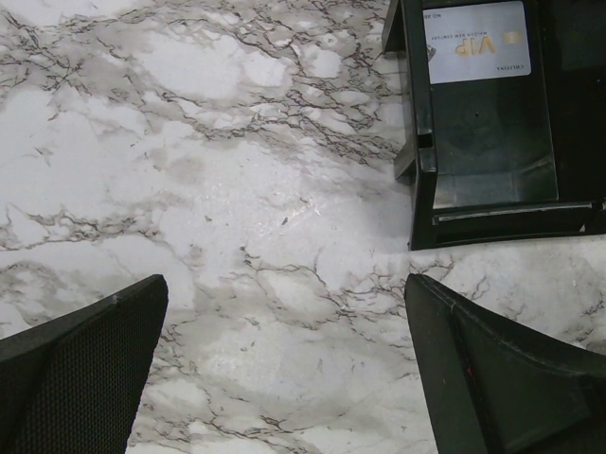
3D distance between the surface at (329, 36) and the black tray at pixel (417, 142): 135 mm
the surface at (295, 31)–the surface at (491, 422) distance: 287 mm
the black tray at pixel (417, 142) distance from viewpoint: 210 mm
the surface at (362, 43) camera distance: 296 mm
